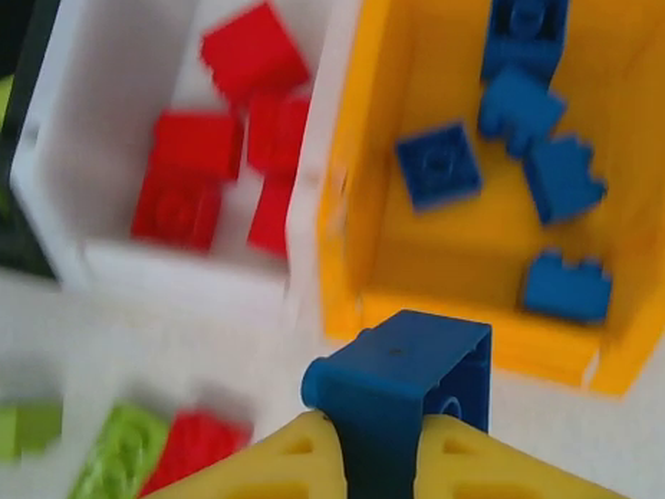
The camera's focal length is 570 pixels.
**Someone sees this photo directly on a screen. Which half, right or left, should they look at to find the blue brick at pixel (519, 112)? Return JSON.**
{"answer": "right"}

**After the long green brick at pixel (124, 458) and the blue lego at pixel (529, 13) trade places, the long green brick at pixel (124, 458) ends up on which side of where it started in the image, left or right? Return JSON.**
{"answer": "right"}

**Which vertical edge of the frame is not the closest one to the blue lego at pixel (529, 13), right or left? Return JSON.**
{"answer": "left"}

**Which way, leftward or rightward in the camera's view, must the long green brick at pixel (124, 458) be slid to knock into the blue brick at pixel (519, 112)? Return JSON.**
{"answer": "rightward"}

